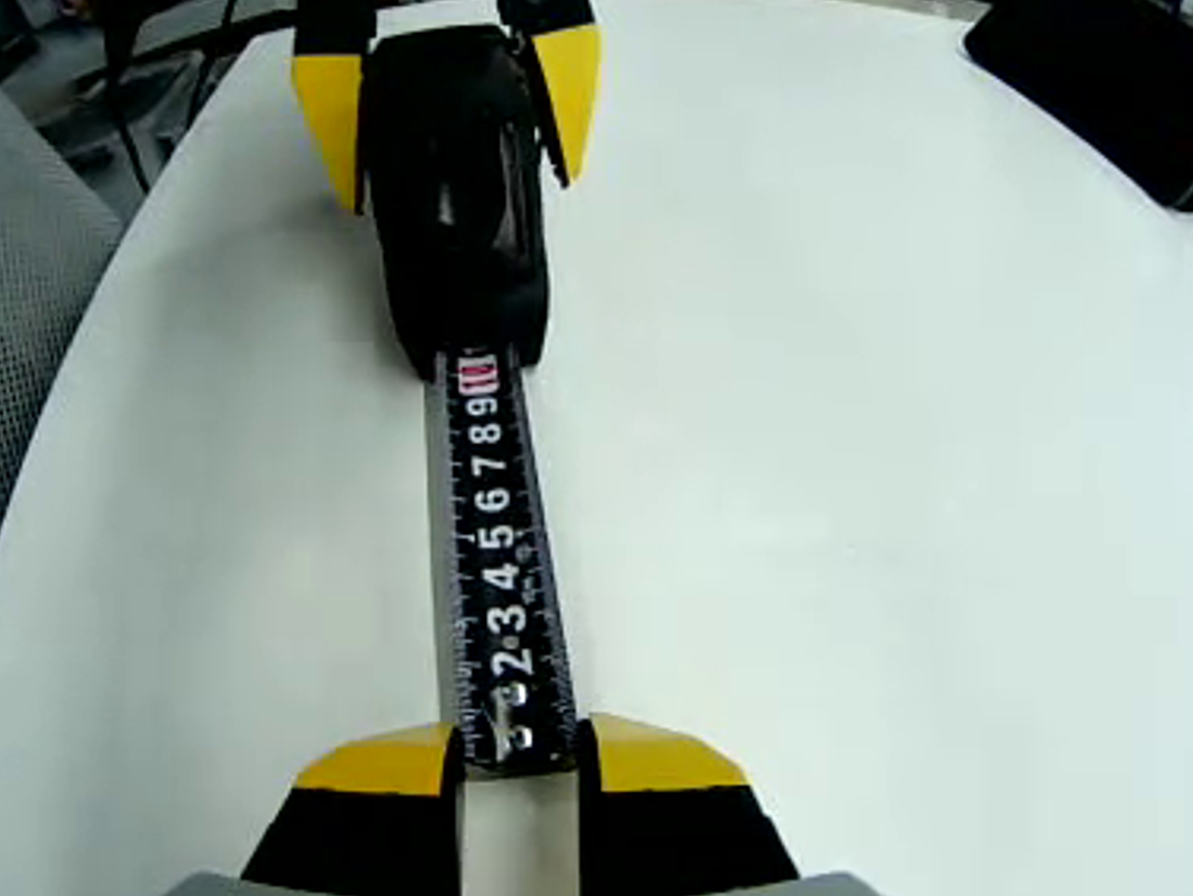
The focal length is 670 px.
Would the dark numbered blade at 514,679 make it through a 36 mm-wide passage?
yes
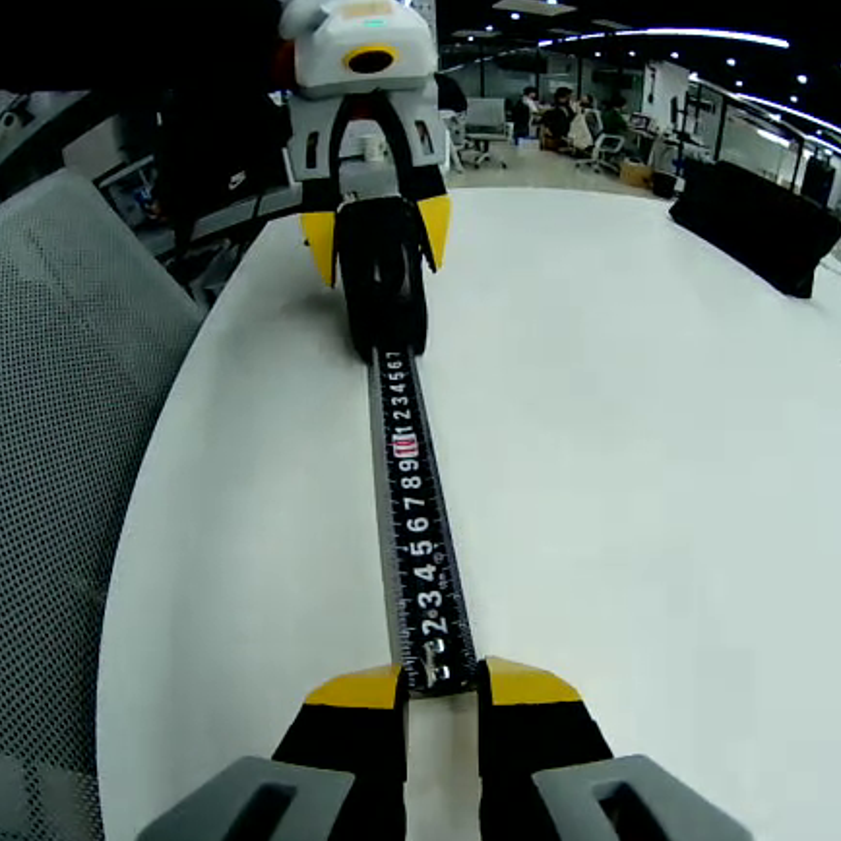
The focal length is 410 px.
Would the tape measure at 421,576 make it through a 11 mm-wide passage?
no
